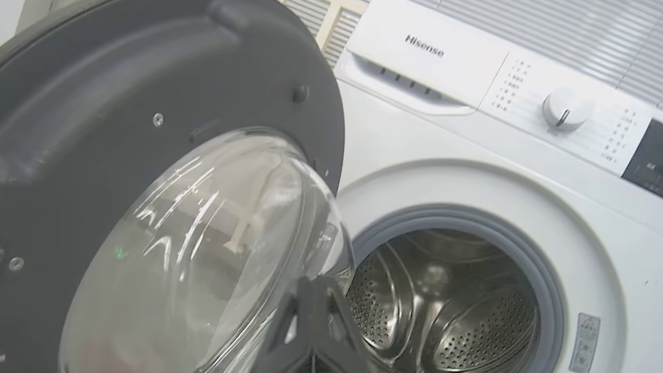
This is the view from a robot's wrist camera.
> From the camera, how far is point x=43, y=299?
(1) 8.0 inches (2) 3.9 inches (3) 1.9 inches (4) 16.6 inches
1
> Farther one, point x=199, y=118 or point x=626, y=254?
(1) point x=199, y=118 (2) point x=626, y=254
2
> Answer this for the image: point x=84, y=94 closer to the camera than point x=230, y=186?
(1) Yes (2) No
1
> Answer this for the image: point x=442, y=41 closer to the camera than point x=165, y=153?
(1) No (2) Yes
1
